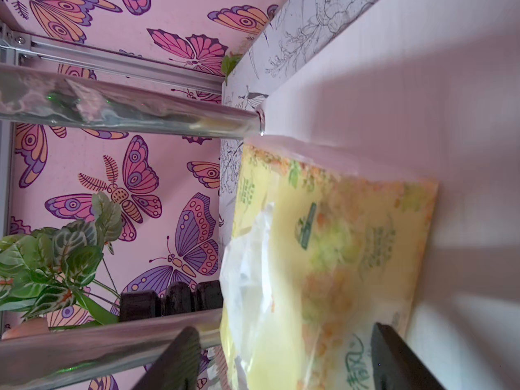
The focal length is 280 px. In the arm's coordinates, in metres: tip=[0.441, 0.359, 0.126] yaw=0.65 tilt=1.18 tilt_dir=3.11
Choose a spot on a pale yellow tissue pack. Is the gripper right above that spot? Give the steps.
Pale yellow tissue pack: pixel (323, 253)
Where the gripper would land: (298, 340)
Offset right in the picture ≈ 0.012 m
Offset up in the picture ≈ 0.029 m
Picture right, in the arm's axes = (cos(yaw), sin(yaw)) = (cos(0.65), sin(0.65)) = (0.796, 0.605)
Picture up, in the arm's axes = (-sin(yaw), cos(yaw)) = (-0.605, 0.796)
Move = offset right × picture right + offset up × picture up = 0.012 × (0.796, 0.605) + 0.029 × (-0.605, 0.796) = (-0.008, 0.030) m
New position = tip + move = (0.441, 0.359) + (-0.008, 0.030) = (0.433, 0.389) m
Length of the move = √((-0.008)² + 0.030²) = 0.031 m
Lined up (within 0.02 m)? 0.031 ≥ 0.02, so no
